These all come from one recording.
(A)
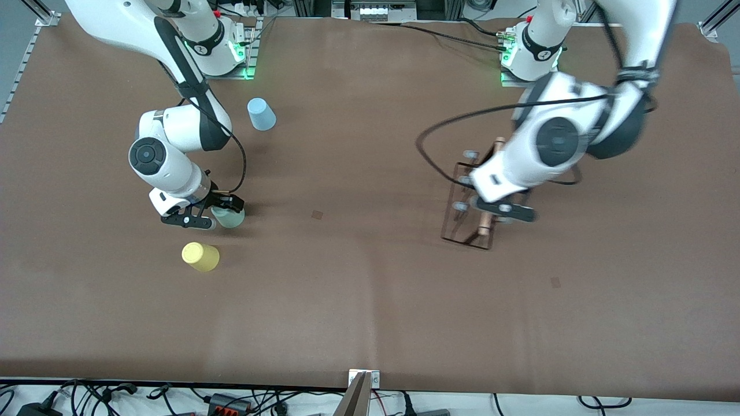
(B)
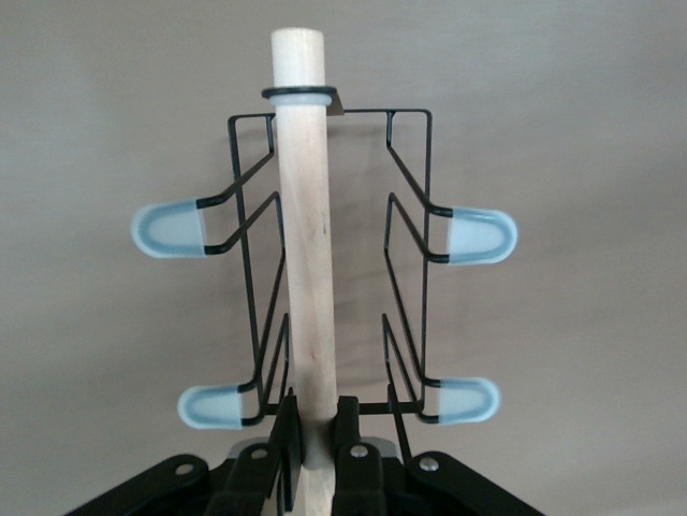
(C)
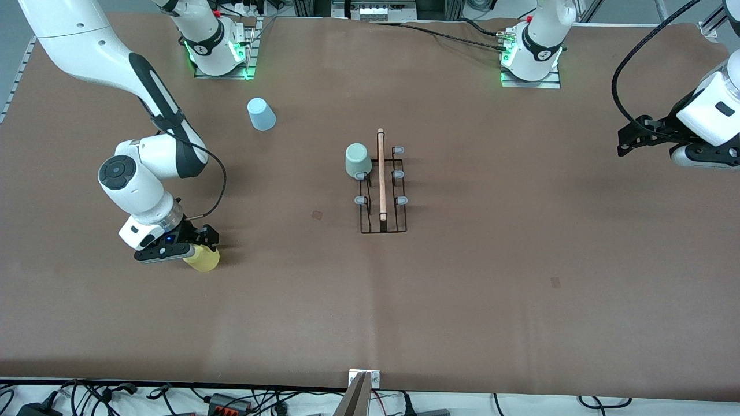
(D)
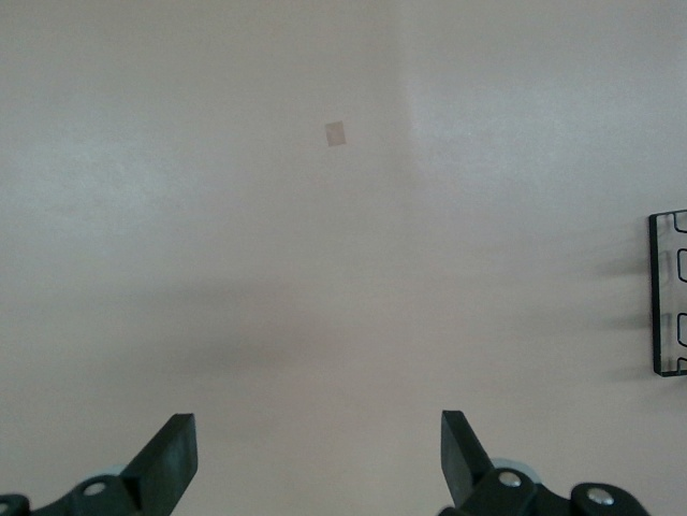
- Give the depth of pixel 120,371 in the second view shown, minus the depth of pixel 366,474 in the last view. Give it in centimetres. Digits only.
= -21.5
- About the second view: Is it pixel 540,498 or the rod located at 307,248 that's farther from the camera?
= pixel 540,498
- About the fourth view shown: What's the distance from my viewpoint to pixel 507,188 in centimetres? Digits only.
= 55.2
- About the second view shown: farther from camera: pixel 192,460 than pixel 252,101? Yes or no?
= No
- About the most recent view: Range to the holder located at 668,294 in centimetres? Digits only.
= 56.3
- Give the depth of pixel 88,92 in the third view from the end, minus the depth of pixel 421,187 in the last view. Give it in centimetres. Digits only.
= -23.6
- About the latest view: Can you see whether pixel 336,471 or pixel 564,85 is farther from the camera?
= pixel 336,471
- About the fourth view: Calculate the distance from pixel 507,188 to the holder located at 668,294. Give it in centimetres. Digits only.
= 26.6
